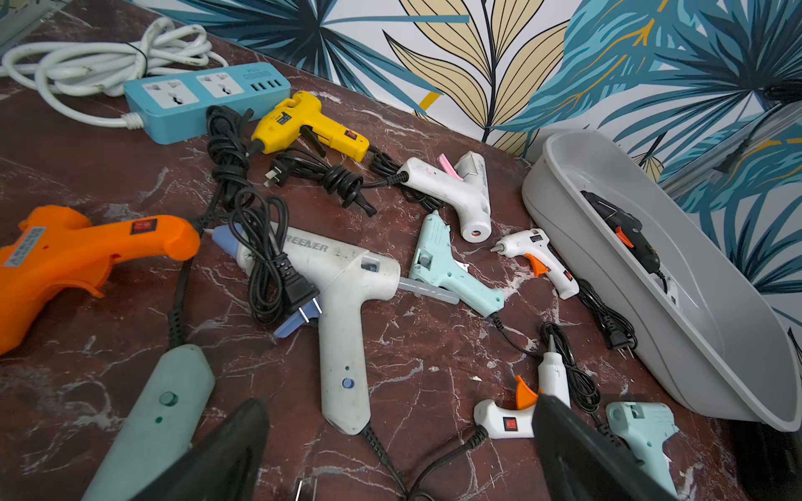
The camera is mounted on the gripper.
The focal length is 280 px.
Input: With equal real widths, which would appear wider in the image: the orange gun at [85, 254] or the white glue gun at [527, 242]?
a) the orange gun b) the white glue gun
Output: a) the orange gun
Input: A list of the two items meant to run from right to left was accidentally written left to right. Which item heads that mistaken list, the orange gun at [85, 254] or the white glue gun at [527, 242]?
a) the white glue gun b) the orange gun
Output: b) the orange gun
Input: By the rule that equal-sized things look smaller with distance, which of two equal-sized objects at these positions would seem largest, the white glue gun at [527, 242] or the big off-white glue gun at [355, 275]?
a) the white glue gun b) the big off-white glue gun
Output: b) the big off-white glue gun
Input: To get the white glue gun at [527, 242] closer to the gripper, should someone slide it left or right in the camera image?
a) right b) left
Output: b) left
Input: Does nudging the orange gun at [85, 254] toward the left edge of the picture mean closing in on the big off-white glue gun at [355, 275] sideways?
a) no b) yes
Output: a) no
